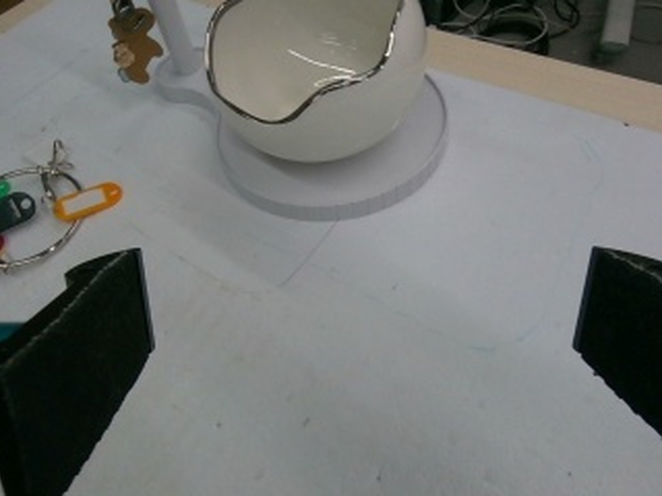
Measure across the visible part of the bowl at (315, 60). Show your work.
Actual size ≈ 12.8 cm
Edge pixels: (207, 80), (423, 80)
Size in pixels = 423 − 207 = 216 px
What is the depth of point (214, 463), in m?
0.22
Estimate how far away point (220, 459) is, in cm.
21.8
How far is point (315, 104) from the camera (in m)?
0.23
